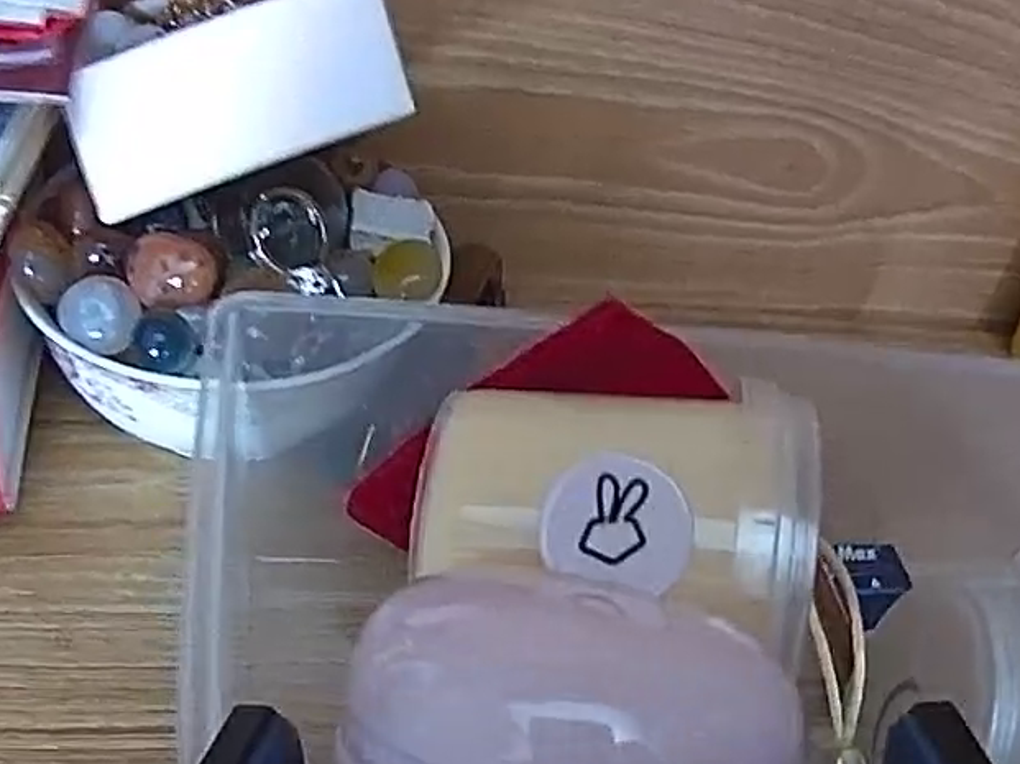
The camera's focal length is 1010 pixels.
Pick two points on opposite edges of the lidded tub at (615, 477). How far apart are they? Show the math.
True size ≈ 6.6 cm
Edge pixels: (432, 440), (818, 534)
Apparent size = √((818 − 432)² + (534 − 440)²) = 397 px
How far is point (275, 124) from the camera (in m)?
0.192
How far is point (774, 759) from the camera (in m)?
0.118
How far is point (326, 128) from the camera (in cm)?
19.6
